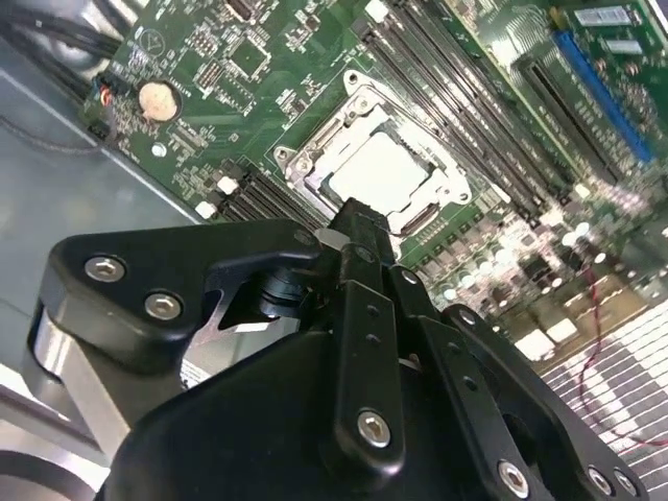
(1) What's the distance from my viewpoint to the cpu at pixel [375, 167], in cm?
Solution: approx. 23.3 centimetres
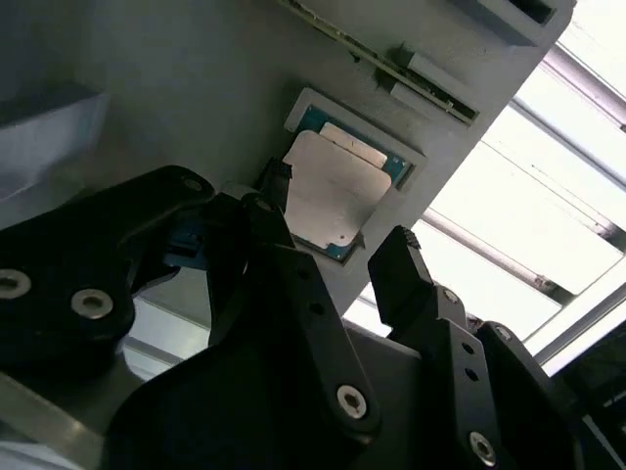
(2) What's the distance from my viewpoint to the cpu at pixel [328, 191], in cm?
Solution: approx. 15.8 centimetres
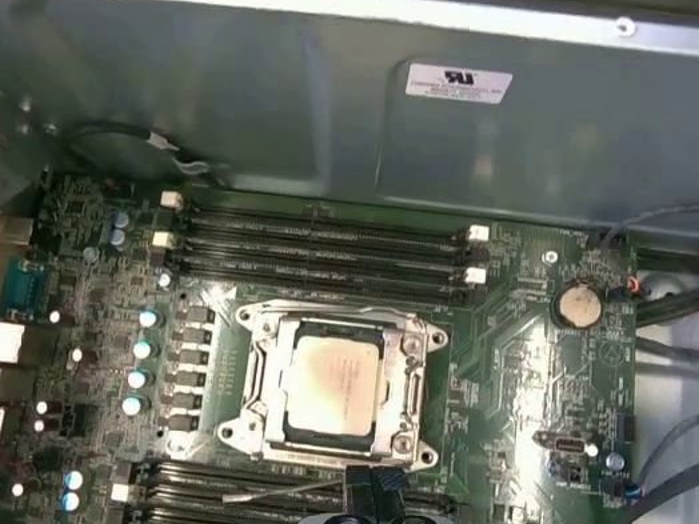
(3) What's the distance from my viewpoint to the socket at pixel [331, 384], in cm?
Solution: approx. 24.5 centimetres
